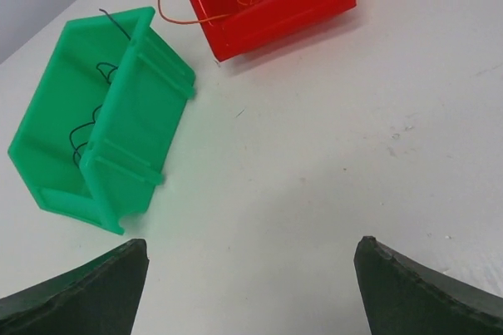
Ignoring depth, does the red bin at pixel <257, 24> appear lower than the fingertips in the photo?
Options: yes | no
no
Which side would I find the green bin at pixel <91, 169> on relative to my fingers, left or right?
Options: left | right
left
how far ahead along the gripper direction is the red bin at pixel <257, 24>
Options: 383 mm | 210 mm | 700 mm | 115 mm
210 mm
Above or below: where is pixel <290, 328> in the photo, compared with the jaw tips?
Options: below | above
below
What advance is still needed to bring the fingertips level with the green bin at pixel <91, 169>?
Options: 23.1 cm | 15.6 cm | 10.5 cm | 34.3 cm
10.5 cm
